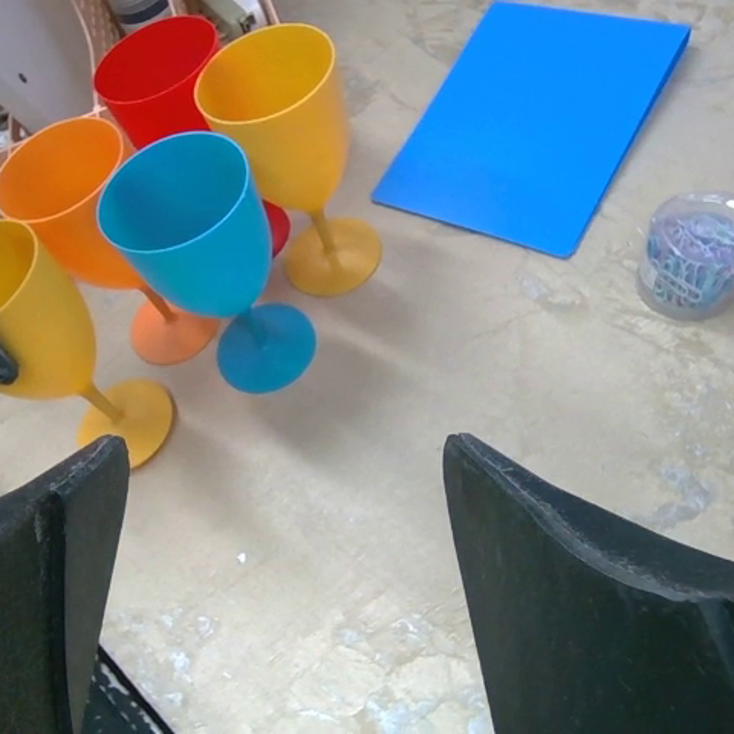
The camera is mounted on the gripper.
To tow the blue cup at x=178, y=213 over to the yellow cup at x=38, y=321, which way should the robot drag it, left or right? left
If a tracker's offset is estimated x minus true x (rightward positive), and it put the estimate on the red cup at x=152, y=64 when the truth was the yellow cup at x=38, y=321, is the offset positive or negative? positive
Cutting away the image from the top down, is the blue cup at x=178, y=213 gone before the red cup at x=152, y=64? no
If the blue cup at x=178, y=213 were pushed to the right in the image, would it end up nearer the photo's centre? yes
